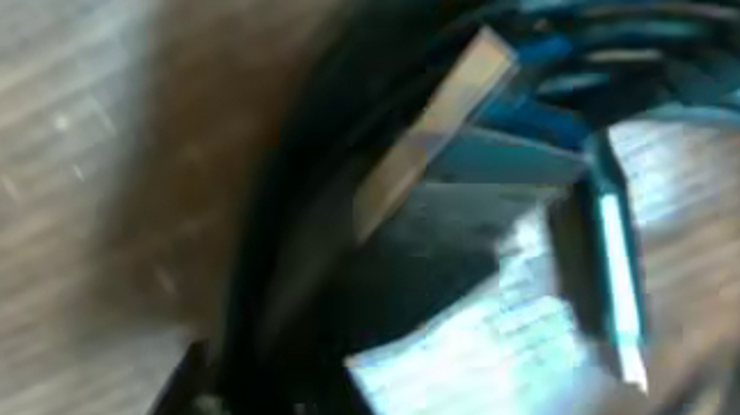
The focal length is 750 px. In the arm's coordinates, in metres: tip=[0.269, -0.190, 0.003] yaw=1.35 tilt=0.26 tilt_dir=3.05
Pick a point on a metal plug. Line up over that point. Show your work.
Metal plug: at (605, 269)
Where the gripper would land: (274, 384)
Error right in the image ~ 0.044 m
Error up in the image ~ 0.012 m
Image right, in the arm's axes = (cos(yaw), sin(yaw)) = (cos(1.35), sin(1.35)) = (0.219, 0.976)
Image up, in the arm's axes = (-sin(yaw), cos(yaw)) = (-0.976, 0.219)
Move = error right * image right + error up * image up = 0.044 * (0.219, 0.976) + 0.012 * (-0.976, 0.219) = (-0.002, 0.046) m
Goal = tip + move = (0.269, -0.190) + (-0.002, 0.046) = (0.267, -0.144) m
Length of the move = sqrt((-0.002)**2 + 0.046**2) = 0.046 m
Lined up before moving (within 0.02 m)? 0.046 >= 0.02, so no
